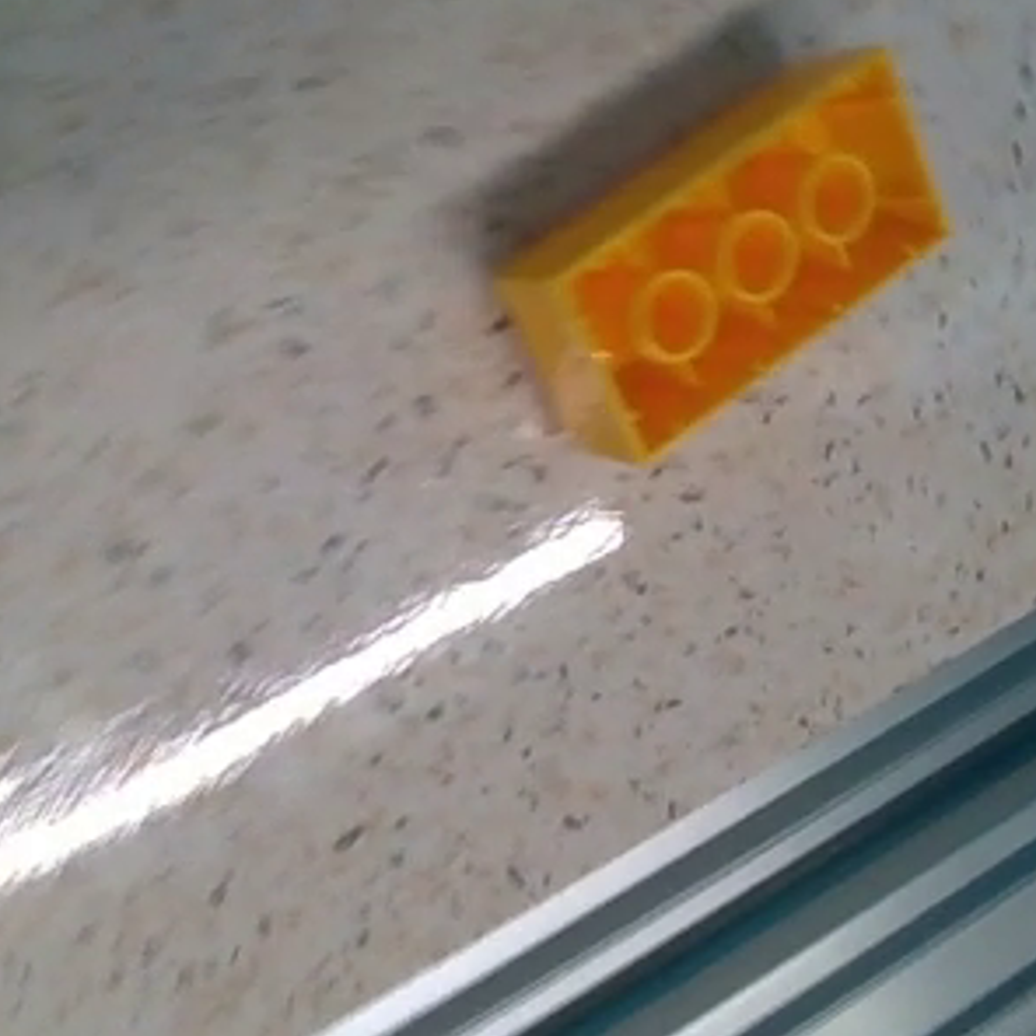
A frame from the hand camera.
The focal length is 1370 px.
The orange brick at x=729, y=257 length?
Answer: 2.7 in
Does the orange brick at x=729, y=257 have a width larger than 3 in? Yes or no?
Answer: no
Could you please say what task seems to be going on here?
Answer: The camera is looking down at a toy brick, perhaps in order to pick it up, though no grasp is visible yet.
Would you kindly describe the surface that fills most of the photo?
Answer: It is a pale, glossy surface with dark speckles and a bright streak of reflected light.
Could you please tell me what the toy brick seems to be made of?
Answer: It seems to be made of plastic.
